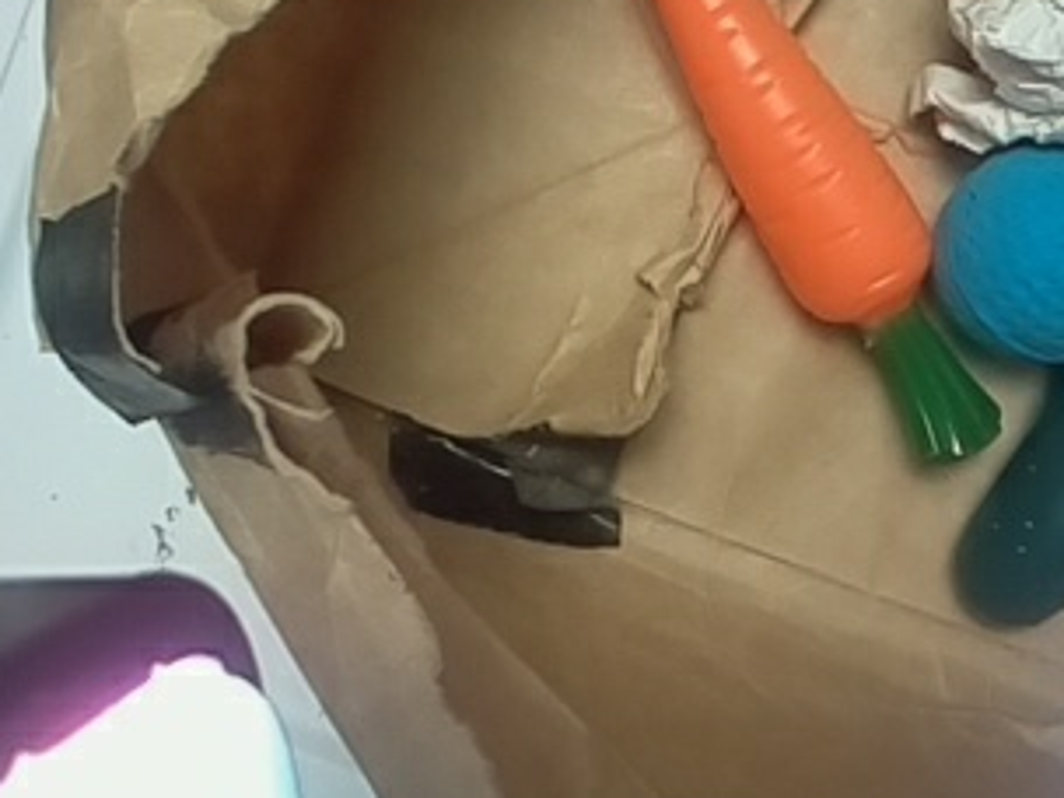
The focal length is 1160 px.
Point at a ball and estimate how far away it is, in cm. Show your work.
Position in the image: (1041, 257)
Edge pixels: (1044, 148), (1044, 365)
Size in the image = 365 - 148 = 217 px
Physical size ≈ 3.8 cm
Depth = focal length × physical size / size in the image = 1160 × 3.8 / 217 = 20.3 cm
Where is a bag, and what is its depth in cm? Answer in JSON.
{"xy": [523, 540], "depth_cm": 22.8}
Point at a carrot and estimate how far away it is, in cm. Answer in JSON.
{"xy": [785, 117], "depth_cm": 20.6}
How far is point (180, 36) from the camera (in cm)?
12.2
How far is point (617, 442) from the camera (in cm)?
22.7
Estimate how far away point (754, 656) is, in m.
0.22
